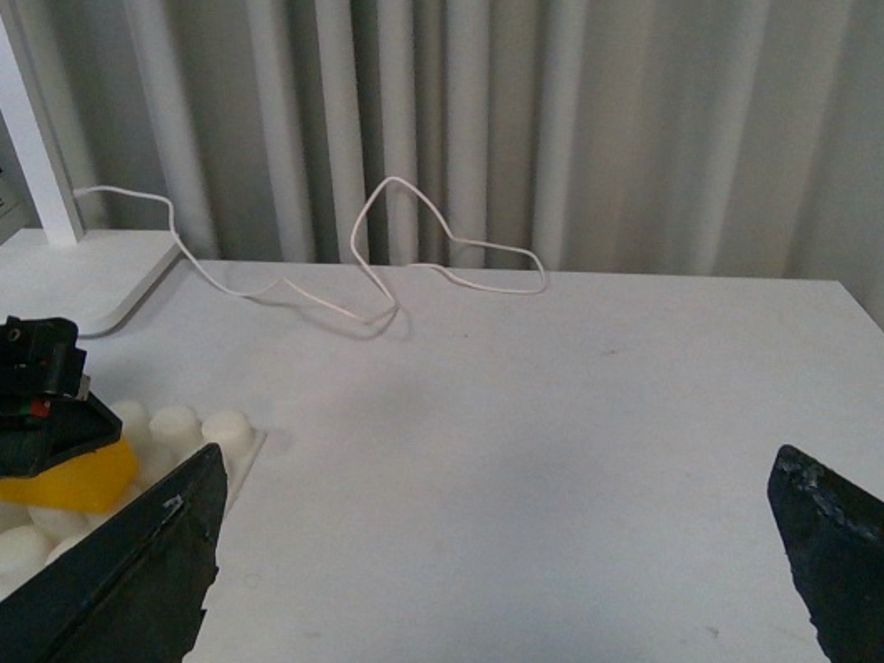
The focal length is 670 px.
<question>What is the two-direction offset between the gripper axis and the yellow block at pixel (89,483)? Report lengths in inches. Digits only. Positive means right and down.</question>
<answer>[-6.6, 6.1]</answer>
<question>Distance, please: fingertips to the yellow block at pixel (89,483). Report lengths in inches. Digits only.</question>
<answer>10.8</answer>
